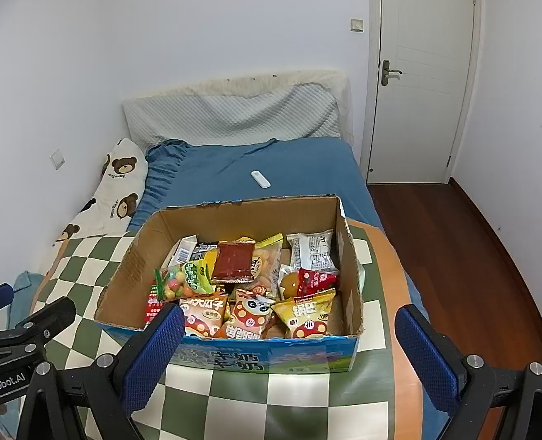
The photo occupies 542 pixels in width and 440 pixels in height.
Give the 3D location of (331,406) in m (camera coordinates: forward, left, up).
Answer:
(0.252, -0.073, -0.233)

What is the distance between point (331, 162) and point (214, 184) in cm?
64.5

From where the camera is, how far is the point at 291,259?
0.423 meters

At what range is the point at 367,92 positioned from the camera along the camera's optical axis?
149.7 centimetres

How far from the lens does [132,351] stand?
0.072 meters

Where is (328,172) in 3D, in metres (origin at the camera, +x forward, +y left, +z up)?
(1.285, -0.295, 0.244)

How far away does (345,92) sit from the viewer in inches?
56.45

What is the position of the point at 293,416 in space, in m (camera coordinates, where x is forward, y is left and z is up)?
(0.251, -0.024, -0.245)

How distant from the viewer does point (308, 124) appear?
1.567m

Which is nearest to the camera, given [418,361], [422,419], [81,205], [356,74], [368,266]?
[418,361]

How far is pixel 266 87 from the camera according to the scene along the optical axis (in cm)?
145.3

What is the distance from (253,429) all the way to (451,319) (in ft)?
4.328

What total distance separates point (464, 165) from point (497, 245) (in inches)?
29.10

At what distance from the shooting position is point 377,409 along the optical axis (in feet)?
0.772

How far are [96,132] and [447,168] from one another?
2.710 m

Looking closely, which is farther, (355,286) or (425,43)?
(425,43)

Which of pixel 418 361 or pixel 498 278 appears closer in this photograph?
pixel 418 361

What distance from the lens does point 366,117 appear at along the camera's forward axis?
5.330 ft

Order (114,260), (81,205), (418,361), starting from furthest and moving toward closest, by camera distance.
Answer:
(81,205)
(114,260)
(418,361)

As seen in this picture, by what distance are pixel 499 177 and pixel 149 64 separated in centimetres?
254.4

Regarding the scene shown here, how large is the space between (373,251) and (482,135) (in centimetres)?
184.1

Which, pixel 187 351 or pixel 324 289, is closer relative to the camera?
pixel 187 351

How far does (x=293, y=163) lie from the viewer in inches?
54.48
